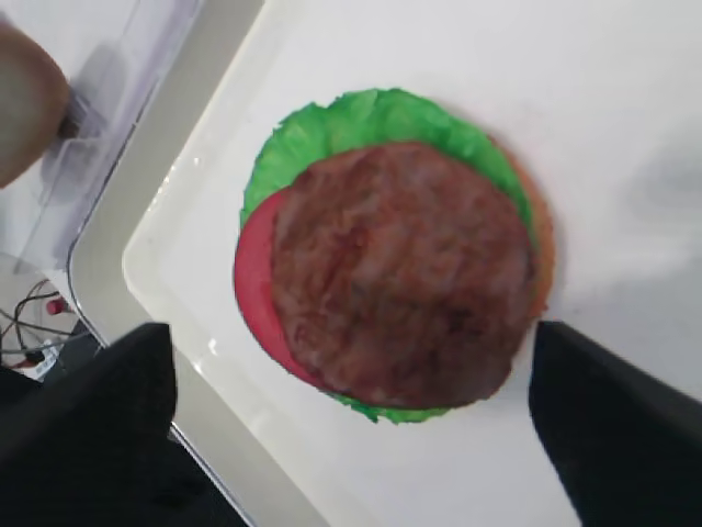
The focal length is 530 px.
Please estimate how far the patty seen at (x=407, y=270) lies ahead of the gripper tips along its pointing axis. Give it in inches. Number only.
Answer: 1.1
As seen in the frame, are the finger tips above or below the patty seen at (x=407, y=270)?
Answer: below
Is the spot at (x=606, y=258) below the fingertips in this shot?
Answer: no
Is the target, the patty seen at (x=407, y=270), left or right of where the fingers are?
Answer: right
